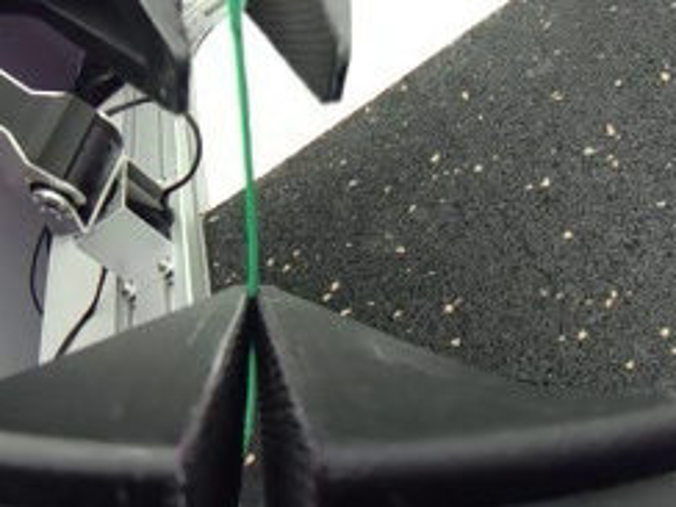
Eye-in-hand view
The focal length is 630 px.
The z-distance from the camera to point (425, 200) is 399 mm.
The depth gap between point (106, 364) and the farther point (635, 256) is 237 mm.
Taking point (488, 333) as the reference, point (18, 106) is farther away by 69 mm.
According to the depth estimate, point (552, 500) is 44 mm from the camera.
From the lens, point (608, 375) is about 280 mm away.
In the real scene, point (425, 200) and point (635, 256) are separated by 145 mm, point to point.
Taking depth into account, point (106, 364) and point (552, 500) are 45 mm apart.
